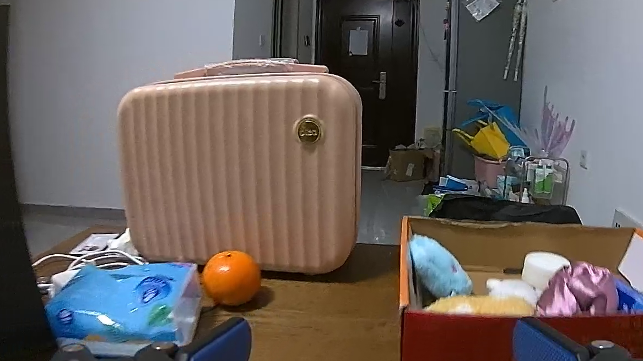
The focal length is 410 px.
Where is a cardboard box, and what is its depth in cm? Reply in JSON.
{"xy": [439, 344], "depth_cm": 29.7}
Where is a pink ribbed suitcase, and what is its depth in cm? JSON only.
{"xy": [249, 163], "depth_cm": 43.0}
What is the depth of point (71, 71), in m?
2.38
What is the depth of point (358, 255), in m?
0.56
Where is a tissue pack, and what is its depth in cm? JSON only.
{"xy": [114, 312], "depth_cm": 29.0}
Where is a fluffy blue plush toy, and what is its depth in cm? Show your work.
Pixel: (436, 267)
Edges: (421, 280), (453, 256)
Apparent size = √((453 - 421)² + (280 - 256)²) = 40 px
Real size ≈ 4.0 cm
Depth = focal length × real size / apparent size = 410 × 4.0 / 40 = 41.0 cm
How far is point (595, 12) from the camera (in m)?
1.52
